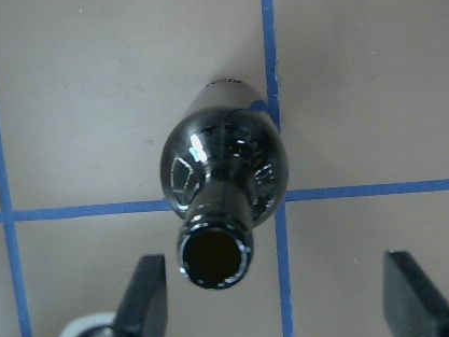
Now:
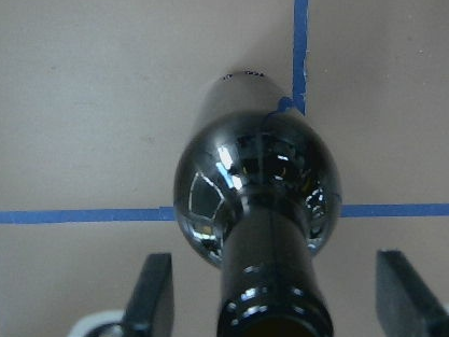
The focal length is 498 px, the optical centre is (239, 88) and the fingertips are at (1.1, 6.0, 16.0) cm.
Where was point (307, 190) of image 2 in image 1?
[258, 165]
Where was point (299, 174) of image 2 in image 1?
[252, 154]
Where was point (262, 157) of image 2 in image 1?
[224, 142]
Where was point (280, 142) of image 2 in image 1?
[239, 130]
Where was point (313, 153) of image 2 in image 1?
[265, 138]
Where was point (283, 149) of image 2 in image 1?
[241, 135]
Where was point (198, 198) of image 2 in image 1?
[177, 177]
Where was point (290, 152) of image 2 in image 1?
[246, 137]
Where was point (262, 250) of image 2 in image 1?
[212, 200]
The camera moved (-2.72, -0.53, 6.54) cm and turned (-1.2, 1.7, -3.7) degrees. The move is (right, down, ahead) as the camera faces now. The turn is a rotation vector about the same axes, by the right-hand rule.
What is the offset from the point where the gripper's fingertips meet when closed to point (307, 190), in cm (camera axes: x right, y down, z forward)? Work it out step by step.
Same point in image 1: (258, 165)
Lens distortion: small
With the camera's turn undone = (258, 165) rotated by (1.2, -1.7, 3.7) degrees = (239, 155)
Disparity in x = 239 - 307 = -68 px
Pixels from centre = 239 - 239 = 0 px
Depth = (focal length × move right - pixels from centre × move ahead) / disparity = (498 × (-2.72) - 0 × 6.54) / (-68) = (-1354.56 - 0) / (-68) = -1354.56 / (-68) = 19.9 cm
Right of the camera = (x - centre x) × depth / focal length = (307 - 239) × 19.9 / 498 = 2.7 cm
Down from the camera = (y - centre y) × depth / focal length = (190 - 88) × 19.9 / 498 = 4.1 cm
Offset = (right, down, depth) - fingertips = (2.7, 4.1, 19.9) - (1.1, 6.0, 16.0) = (1.6, -1.9, 3.9) cm
Between the fingers? no
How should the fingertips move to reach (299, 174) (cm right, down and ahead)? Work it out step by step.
Same point in image 1: (252, 154)
Lens distortion: small
With the camera's turn undone = (252, 154) rotated by (1.2, -1.7, 3.7) degrees = (233, 144)
Disparity in x = 233 - 299 = -66 px
Pixels from centre = 233 - 239 = -6 px
Depth = (focal length × move right - pixels from centre × move ahead) / disparity = (498 × (-2.72) - (-6) × 6.54) / (-66) = (-1354.56 - (-39.24)) / (-66) = -1315.32 / (-66) = 19.9 cm
Right of the camera = (x - centre x) × depth / focal length = (299 - 239) × 19.9 / 498 = 2.4 cm
Down from the camera = (y - centre y) × depth / focal length = (174 - 88) × 19.9 / 498 = 3.4 cm
Offset = (right, down, depth) - fingertips = (2.4, 3.4, 19.9) - (1.1, 6.0, 16.0) = (1.3, -2.6, 3.9) cm
Between the fingers? no
